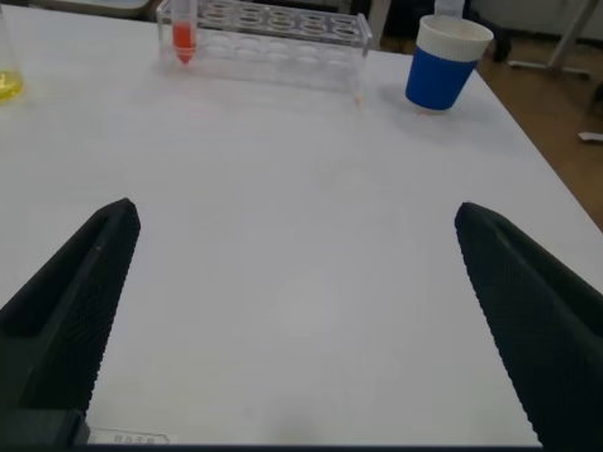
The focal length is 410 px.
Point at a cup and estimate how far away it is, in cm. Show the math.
Pixel: (454, 39)
Opposite edges: (414, 57), (472, 70)
Apparent span = √((472 - 414)² + (70 - 57)²) = 59 px
Real span ≈ 6.4 cm
Depth = focal length × real span / apparent span = 410 × 6.4 / 59 = 44.5 cm
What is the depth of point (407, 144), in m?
0.436
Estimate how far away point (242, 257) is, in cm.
30.1
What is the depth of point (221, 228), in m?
0.321
